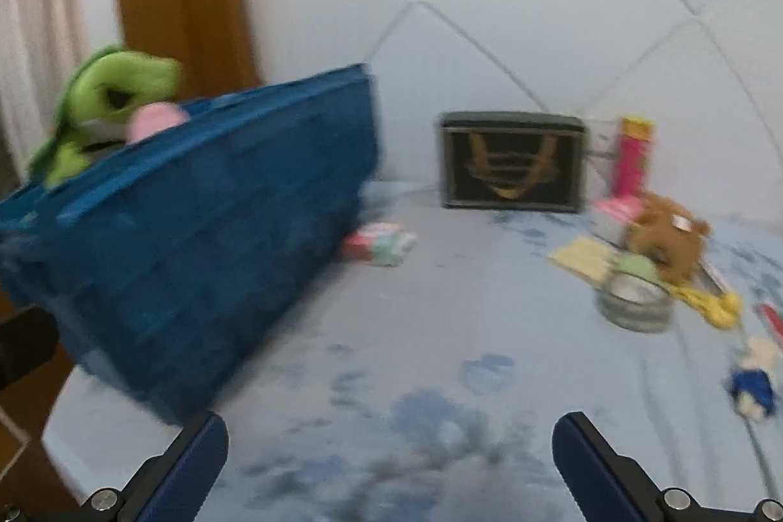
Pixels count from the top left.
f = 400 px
[request] Roughly how long would you say the small tissue pack near (379, 241) is? [centimeters]
[reply] 10.1 cm
[request] I need to know which is nearer the camera, the bench near (463, 374) or the small tissue pack near (379, 241).
[reply] The bench
[request] So which is further, the black gift box near (511, 161) or the brown bear plush near (668, 232)?
[reply] The black gift box
